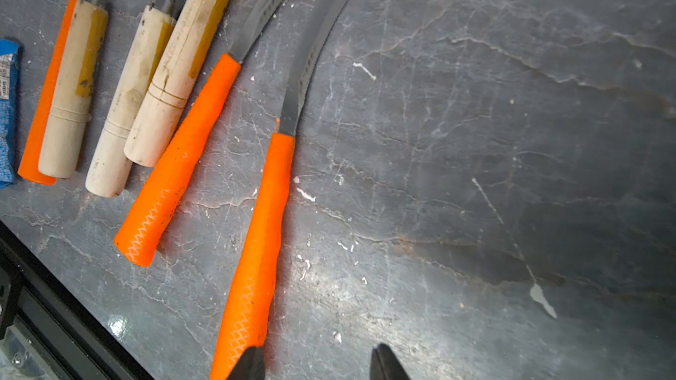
To carry something from the orange-handled sickle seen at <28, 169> over to the orange handle seen at <245, 319>, which direction in the camera image does the arm travel, right or left?
Right.
Using column numbers that increase to the right, is the column of the orange-handled sickle the bigger number compared with the orange handle seen at <245, 319>?
No.
